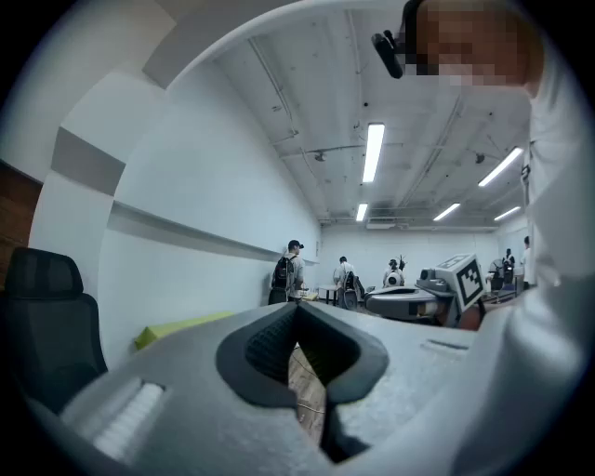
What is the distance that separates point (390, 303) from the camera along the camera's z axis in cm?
16.0

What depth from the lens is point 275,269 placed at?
6.682 ft

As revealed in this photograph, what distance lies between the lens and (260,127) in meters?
1.614

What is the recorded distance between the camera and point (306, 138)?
198.0 centimetres

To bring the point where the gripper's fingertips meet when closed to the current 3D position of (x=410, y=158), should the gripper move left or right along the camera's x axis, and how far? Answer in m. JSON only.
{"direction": "right", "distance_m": 2.203}

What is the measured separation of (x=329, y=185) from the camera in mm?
3242

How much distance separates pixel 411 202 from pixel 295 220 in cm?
379.2

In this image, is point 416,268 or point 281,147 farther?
point 416,268

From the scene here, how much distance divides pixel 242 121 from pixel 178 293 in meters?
1.831

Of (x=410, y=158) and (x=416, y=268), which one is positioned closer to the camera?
(x=410, y=158)

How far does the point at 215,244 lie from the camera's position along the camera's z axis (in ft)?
4.103

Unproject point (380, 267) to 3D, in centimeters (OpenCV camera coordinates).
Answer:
(297.8, 111.9, 454.9)

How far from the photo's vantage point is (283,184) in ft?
7.591

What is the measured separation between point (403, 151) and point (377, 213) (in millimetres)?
2727

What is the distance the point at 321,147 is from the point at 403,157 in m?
1.657

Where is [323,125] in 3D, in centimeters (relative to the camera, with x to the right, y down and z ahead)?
(37.2, -161.8, 172.9)

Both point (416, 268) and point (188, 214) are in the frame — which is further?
point (416, 268)

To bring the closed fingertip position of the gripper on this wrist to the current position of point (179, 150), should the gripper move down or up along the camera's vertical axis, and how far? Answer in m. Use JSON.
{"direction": "up", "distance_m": 0.657}

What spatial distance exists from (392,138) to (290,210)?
2.215 m

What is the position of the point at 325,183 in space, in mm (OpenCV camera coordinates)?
(669, -1253, 3184)

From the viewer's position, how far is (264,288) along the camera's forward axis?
79.78 inches

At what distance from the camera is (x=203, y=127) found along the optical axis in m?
0.850

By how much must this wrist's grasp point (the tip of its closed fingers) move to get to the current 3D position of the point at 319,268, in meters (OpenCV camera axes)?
(0.813, 1.164, 5.093)

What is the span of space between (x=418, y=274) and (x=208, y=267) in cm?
600.8

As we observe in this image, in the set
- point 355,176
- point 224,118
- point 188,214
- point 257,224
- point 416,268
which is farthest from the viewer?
point 416,268

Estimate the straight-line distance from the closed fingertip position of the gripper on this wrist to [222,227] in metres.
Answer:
1.251

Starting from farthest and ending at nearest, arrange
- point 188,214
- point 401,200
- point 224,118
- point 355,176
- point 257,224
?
point 401,200 > point 355,176 > point 257,224 > point 224,118 > point 188,214
